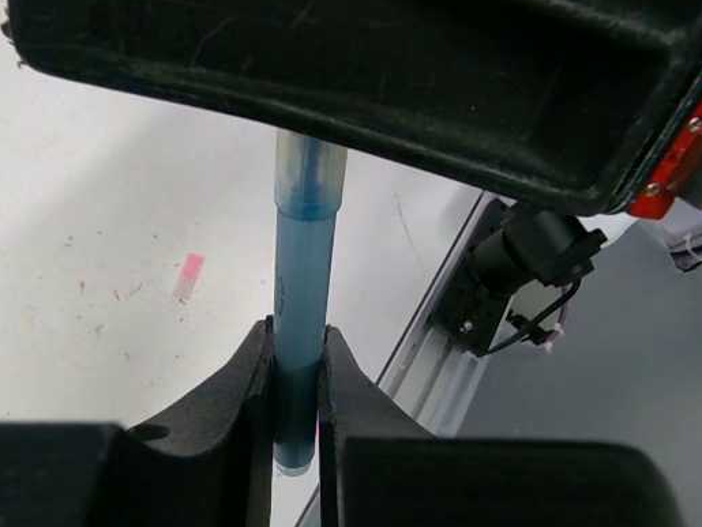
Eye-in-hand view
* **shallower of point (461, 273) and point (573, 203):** point (573, 203)
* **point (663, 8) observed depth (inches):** 2.5
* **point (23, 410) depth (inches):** 14.2
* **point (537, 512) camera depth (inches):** 1.2
